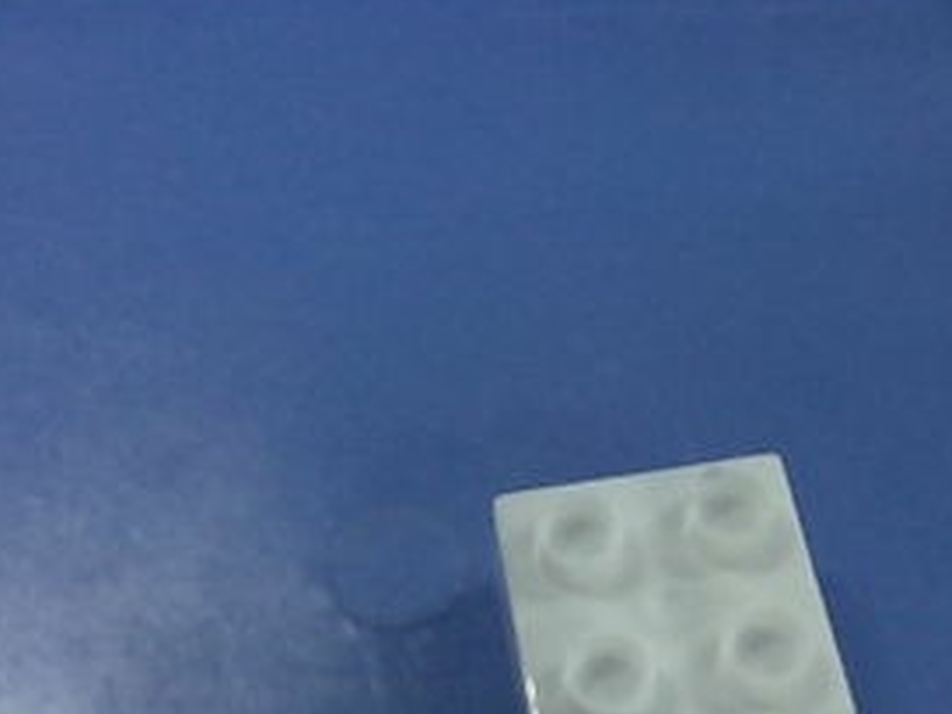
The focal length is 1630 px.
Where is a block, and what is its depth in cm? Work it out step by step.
Pixel: (670, 624)
Edges: (524, 666), (828, 620)
Size in pixels = sqrt((828 - 524)^2 + (666 - 620)^2) = 307 px
Real size ≈ 3.1 cm
Distance from the camera = focal length * real size / size in pixels = 1630 * 3.1 / 307 = 16.5 cm
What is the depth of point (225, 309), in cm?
20.6
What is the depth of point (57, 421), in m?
0.195
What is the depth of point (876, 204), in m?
0.225
